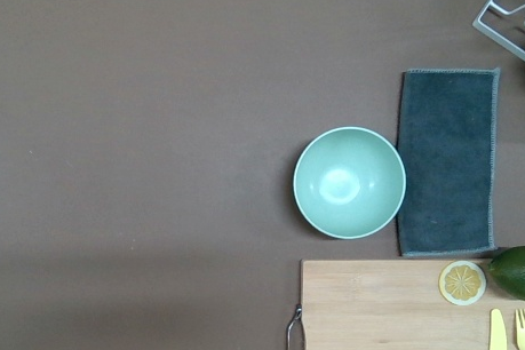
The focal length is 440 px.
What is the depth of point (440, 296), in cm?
57.2
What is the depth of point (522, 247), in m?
0.527
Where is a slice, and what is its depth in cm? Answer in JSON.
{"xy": [462, 283], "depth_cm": 56.8}
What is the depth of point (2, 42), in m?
0.584
